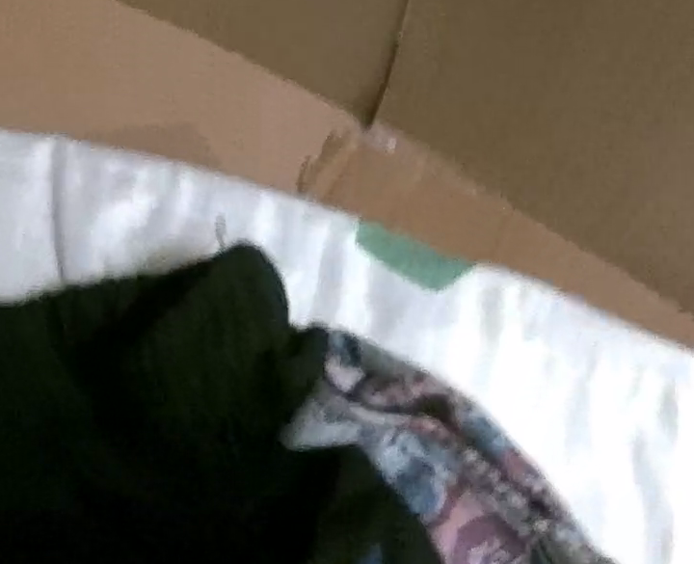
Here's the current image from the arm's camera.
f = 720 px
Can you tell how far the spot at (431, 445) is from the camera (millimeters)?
185 millimeters, roughly.
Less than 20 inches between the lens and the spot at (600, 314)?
yes
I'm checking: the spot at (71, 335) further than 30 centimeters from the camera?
no
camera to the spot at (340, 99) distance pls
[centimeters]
Close to 29.1 centimeters.
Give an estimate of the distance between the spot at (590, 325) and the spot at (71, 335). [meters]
Estimated: 0.165 meters.
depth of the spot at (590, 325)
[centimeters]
About 23.3 centimeters from the camera.
